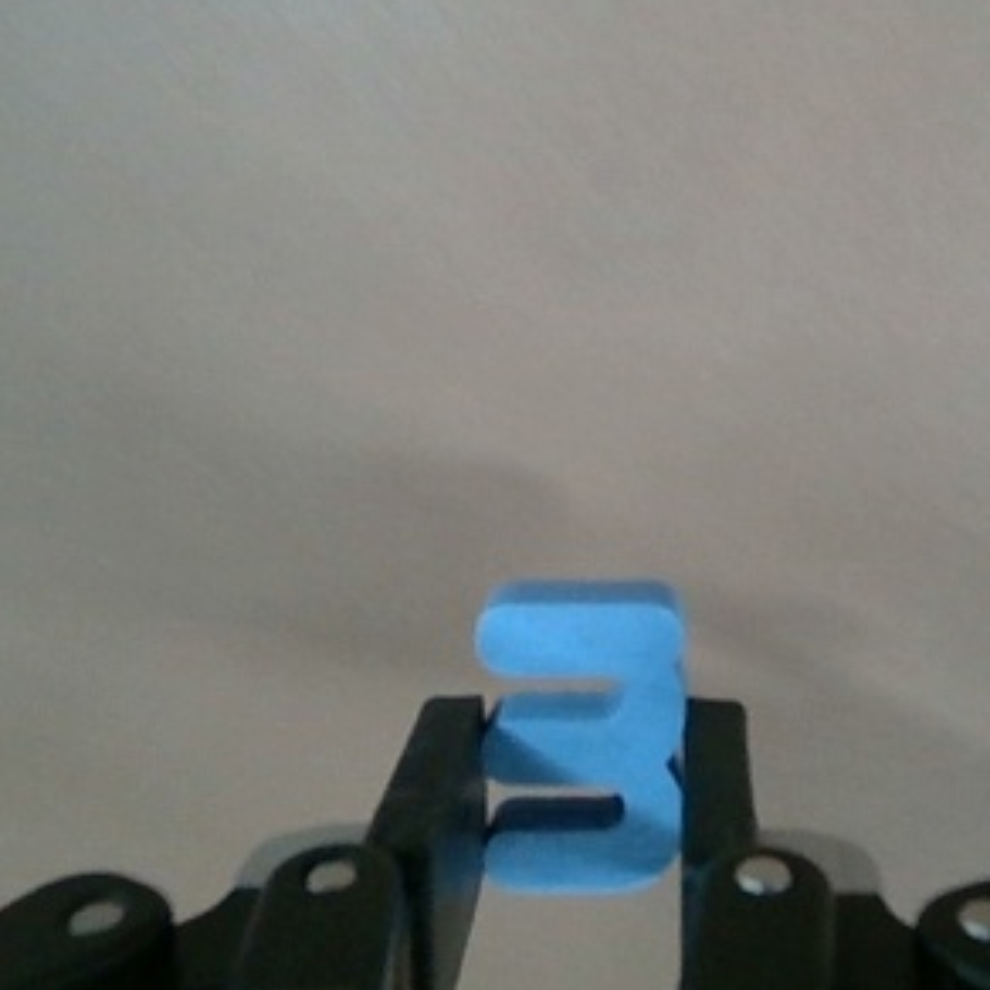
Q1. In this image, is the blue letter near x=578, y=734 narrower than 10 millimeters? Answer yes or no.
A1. no

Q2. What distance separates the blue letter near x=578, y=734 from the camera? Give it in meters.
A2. around 0.151 meters

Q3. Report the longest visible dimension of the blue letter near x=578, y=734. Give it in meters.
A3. around 0.036 meters

